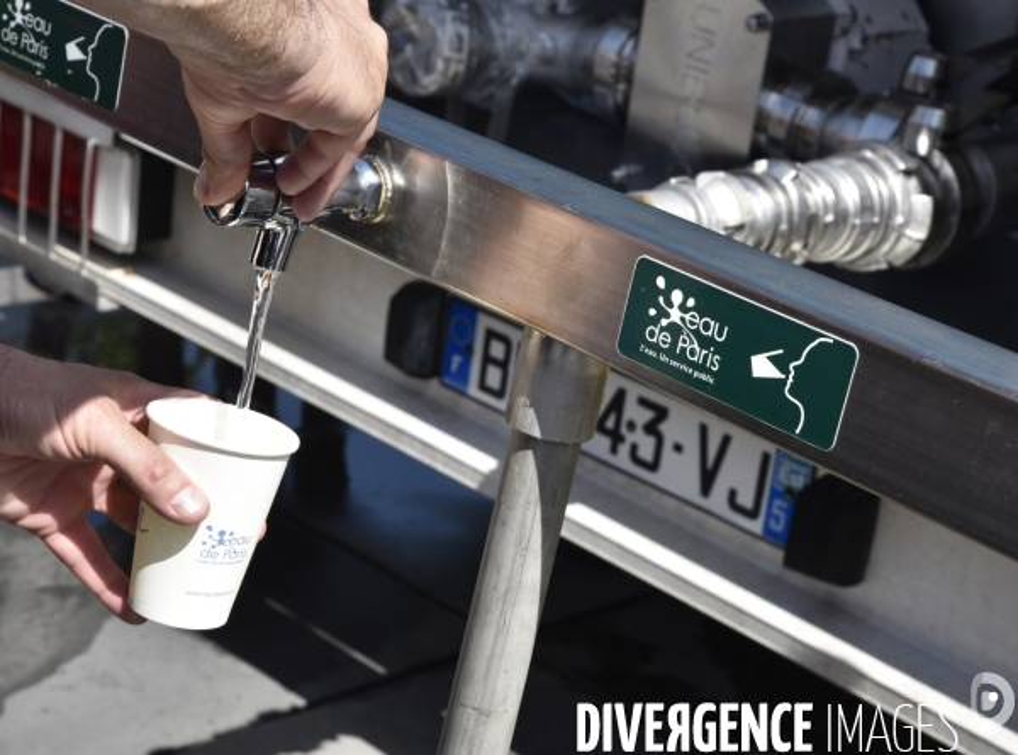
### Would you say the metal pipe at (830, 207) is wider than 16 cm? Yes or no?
No

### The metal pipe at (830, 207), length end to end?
About 37 cm

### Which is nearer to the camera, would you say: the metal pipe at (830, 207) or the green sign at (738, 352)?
The green sign

